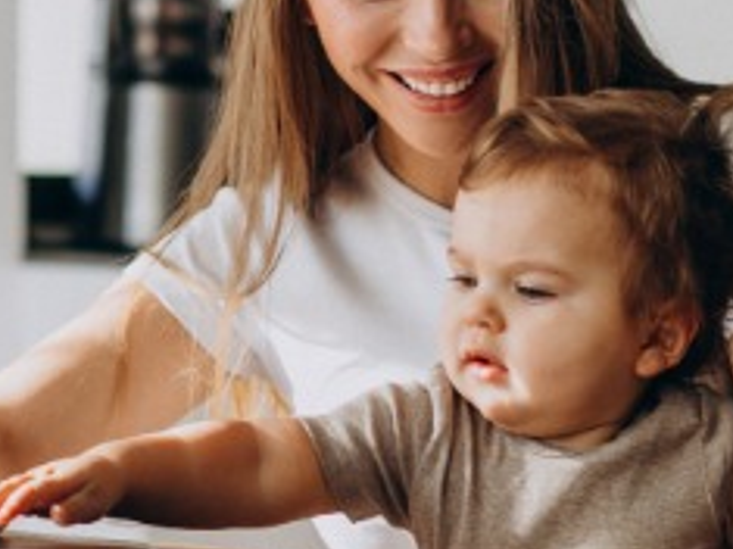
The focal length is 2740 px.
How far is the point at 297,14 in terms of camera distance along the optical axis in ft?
6.12

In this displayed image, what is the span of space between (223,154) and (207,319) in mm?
119

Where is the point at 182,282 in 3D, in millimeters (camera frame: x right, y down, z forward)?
(-127, 5, 1896)

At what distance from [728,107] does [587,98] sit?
0.50ft

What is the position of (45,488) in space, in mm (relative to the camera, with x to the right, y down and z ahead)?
(-160, 106, 1361)

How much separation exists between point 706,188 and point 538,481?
20cm

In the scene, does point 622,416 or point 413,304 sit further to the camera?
point 413,304

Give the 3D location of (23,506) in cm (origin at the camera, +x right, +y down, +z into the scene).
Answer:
(-17, 11, 135)

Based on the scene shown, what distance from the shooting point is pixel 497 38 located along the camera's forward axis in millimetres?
1730

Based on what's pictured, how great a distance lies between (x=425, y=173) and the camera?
1.85m

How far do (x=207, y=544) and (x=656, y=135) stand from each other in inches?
47.2

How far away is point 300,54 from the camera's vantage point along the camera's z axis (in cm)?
188

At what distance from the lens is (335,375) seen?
1845mm

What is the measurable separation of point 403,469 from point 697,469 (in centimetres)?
17

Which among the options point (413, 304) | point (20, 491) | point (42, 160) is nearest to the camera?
point (20, 491)

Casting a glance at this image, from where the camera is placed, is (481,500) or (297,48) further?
(297,48)

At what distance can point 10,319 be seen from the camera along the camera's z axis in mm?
2965

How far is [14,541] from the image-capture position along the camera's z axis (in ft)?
4.75

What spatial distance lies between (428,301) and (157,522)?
0.43 meters

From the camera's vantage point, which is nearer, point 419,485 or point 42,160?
point 419,485

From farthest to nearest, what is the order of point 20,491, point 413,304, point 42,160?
1. point 42,160
2. point 413,304
3. point 20,491

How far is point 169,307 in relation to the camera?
1900 mm

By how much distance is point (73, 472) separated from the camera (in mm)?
1375
